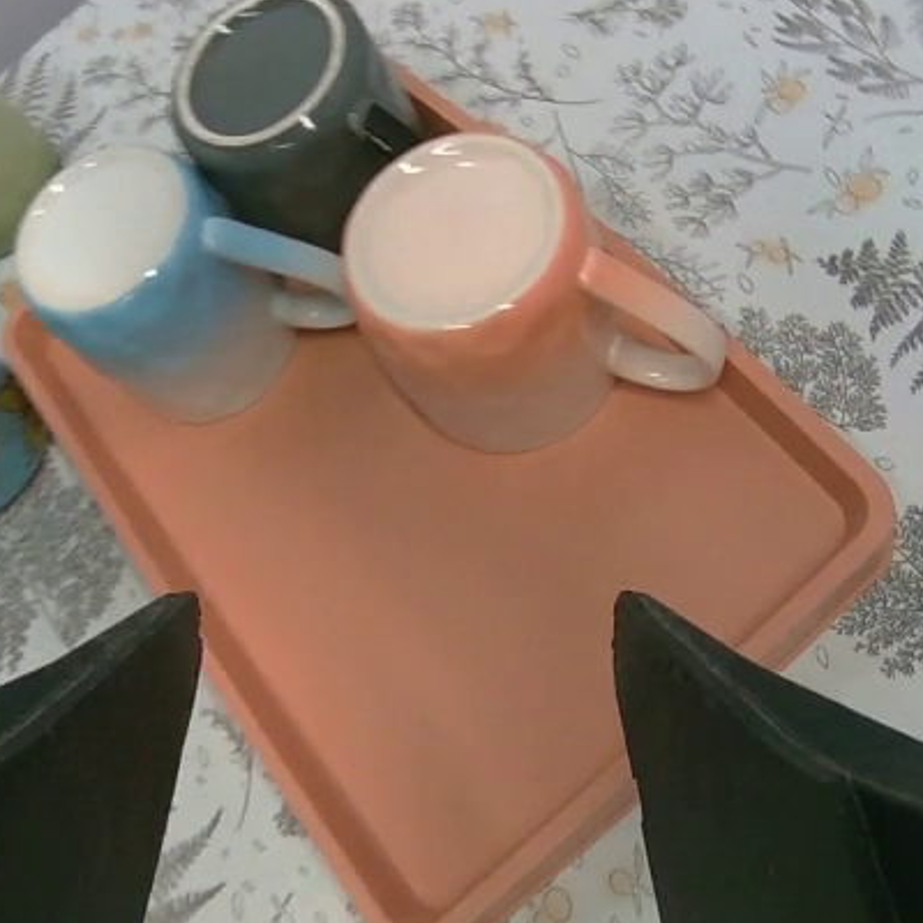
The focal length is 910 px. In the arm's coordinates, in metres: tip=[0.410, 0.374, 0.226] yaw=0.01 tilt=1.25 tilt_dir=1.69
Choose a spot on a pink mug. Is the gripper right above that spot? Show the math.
Pink mug: pixel (474, 278)
Where the gripper would land: (570, 733)
Error right in the picture ≈ -0.009 m
Error up in the picture ≈ 0.127 m
Picture right, in the arm's axes = (cos(yaw), sin(yaw)) = (cos(0.01), sin(0.01)) = (1.000, 0.010)
Picture up, in the arm's axes = (-sin(yaw), cos(yaw)) = (-0.010, 1.000)
Move = error right × picture right + error up × picture up = -0.009 × (1.000, 0.010) + 0.127 × (-0.010, 1.000) = (-0.010, 0.127) m
Goal = tip + move = (0.410, 0.374) + (-0.010, 0.127) = (0.400, 0.501) m
Length of the move = √((-0.010)² + 0.127²) = 0.127 m
Lined up (within 0.02 m)? 0.127 ≥ 0.02, so no
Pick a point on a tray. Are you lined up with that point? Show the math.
Tray: pixel (407, 589)
Where the gripper would land: (570, 733)
Error right in the picture ≈ -0.060 m
Error up in the picture ≈ 0.057 m
Picture right, in the arm's axes = (cos(yaw), sin(yaw)) = (cos(0.01), sin(0.01)) = (1.000, 0.010)
Picture up, in the arm's axes = (-sin(yaw), cos(yaw)) = (-0.010, 1.000)
Move = error right × picture right + error up × picture up = -0.060 × (1.000, 0.010) + 0.057 × (-0.010, 1.000) = (-0.061, 0.056) m
Goal = tip + move = (0.410, 0.374) + (-0.061, 0.056) = (0.349, 0.430) m
Length of the move = √((-0.061)² + 0.056²) = 0.083 m
Lined up (within 0.02 m)? 0.083 ≥ 0.02, so no
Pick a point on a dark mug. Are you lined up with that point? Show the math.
Dark mug: pixel (296, 111)
Where the gripper would land: (570, 733)
Error right in the picture ≈ -0.073 m
Error up in the picture ≈ 0.210 m
Picture right, in the arm's axes = (cos(yaw), sin(yaw)) = (cos(0.01), sin(0.01)) = (1.000, 0.010)
Picture up, in the arm's axes = (-sin(yaw), cos(yaw)) = (-0.010, 1.000)
Move = error right × picture right + error up × picture up = -0.073 × (1.000, 0.010) + 0.210 × (-0.010, 1.000) = (-0.075, 0.209) m
Goal = tip + move = (0.410, 0.374) + (-0.075, 0.209) = (0.335, 0.583) m
Length of the move = √((-0.075)² + 0.209²) = 0.222 m
Lined up (within 0.02 m)? 0.222 ≥ 0.02, so no
